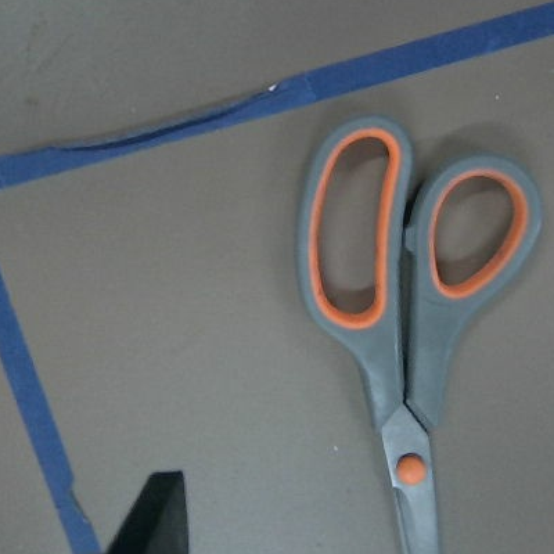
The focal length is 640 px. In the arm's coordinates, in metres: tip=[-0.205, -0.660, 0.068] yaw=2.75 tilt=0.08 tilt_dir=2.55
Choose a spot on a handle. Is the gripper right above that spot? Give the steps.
Handle: at (369, 333)
Where the gripper would land: (352, 397)
Gap right in the image ≈ 0.004 m
Gap up in the image ≈ 0.025 m
Image right, in the arm's axes = (cos(yaw), sin(yaw)) = (cos(2.75), sin(2.75)) = (-0.924, 0.382)
Image up, in the arm's axes = (-sin(yaw), cos(yaw)) = (-0.382, -0.924)
Move = gap right * image right + gap up * image up = 0.004 * (-0.924, 0.382) + 0.025 * (-0.382, -0.924) = (-0.013, -0.022) m
Goal = tip + move = (-0.205, -0.660) + (-0.013, -0.022) = (-0.218, -0.682) m
Length of the move = sqrt((-0.013)^2 + (-0.022)^2) = 0.026 m
Lined up (within 0.02 m)? 0.026 >= 0.02, so no
